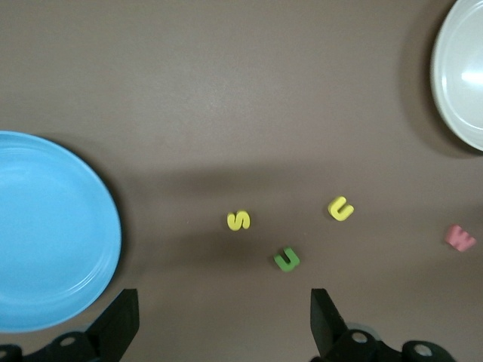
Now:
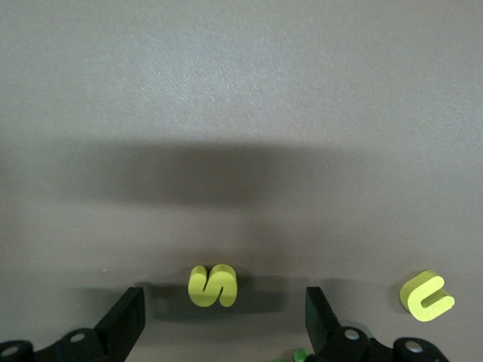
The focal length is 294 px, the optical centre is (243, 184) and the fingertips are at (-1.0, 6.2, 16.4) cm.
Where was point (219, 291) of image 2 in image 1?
[241, 221]
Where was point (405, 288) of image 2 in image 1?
[329, 206]
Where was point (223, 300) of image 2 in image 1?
[244, 225]
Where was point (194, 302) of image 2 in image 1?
[231, 229]
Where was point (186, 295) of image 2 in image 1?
[227, 228]
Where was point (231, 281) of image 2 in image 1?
[246, 216]
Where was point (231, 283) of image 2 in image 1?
[246, 217]
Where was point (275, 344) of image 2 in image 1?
[273, 245]
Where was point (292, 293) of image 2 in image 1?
[277, 219]
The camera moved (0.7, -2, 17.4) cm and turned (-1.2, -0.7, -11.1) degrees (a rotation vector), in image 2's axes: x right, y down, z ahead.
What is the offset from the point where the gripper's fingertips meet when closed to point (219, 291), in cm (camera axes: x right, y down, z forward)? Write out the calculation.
Same point in image 1: (241, 221)
Lens distortion: small
With the camera's turn undone = (241, 221) rotated by (1.2, 0.7, 11.1) degrees = (238, 214)
Shift in y = 214 − 291 = -77 px
Pixels from centre = 214 − 184 = 30 px
Depth = (focal length × move down − pixels from centre × move ahead) ÷ shift = (294 × (-2) − 30 × 17.4) ÷ (-77) = (-588 − 522) ÷ (-77) = -1110 ÷ (-77) = 14.4 cm
Right of the camera = (x − centre x) × depth ÷ focal length = (219 − 243) × 14.4 ÷ 294 = -1.2 cm
Down from the camera = (y − centre y) × depth ÷ focal length = (291 − 184) × 14.4 ÷ 294 = 5.2 cm
From the fingertips = (right, down, depth) − fingertips = (-1.2, 5.2, 14.4) − (-1.0, 6.2, 16.4) = (-0.2, -1.0, -2.0) cm
Between the fingers? maybe
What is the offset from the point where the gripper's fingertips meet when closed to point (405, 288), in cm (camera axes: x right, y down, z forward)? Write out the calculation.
Same point in image 1: (329, 206)
Lens distortion: small
With the camera's turn undone = (329, 206) rotated by (1.2, 0.7, 11.1) degrees = (327, 216)
Shift in x = 327 − 405 = -78 px
Pixels from centre = 327 − 243 = 84 px
Depth = (focal length × move right − pixels from centre × move ahead) ÷ shift = (294 × 0.7 − 84 × 17.4) ÷ (-78) = (205.8 − 1461.6) ÷ (-78) = -1255.8 ÷ (-78) = 16.1 cm
Right of the camera = (x − centre x) × depth ÷ focal length = (405 − 243) × 16.1 ÷ 294 = 8.9 cm
Down from the camera = (y − centre y) × depth ÷ focal length = (288 − 184) × 16.1 ÷ 294 = 5.7 cm
From the fingertips = (right, down, depth) − fingertips = (8.9, 5.7, 16.1) − (-1.0, 6.2, 16.4) = (9.9, -0.5, -0.3) cm
Between the fingers? no
